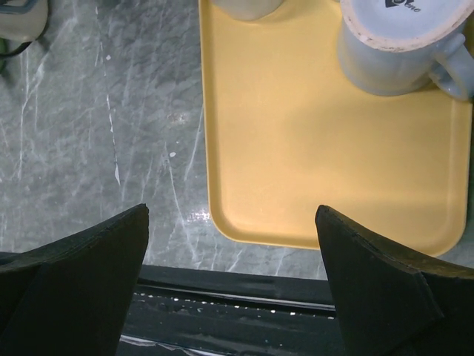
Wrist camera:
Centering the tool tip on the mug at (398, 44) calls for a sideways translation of 8.6 cm to the right.
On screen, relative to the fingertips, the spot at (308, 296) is lower.
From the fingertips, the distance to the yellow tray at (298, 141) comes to 14.3 cm.
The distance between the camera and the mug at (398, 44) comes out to 14.9 cm.
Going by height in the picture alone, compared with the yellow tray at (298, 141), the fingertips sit lower.
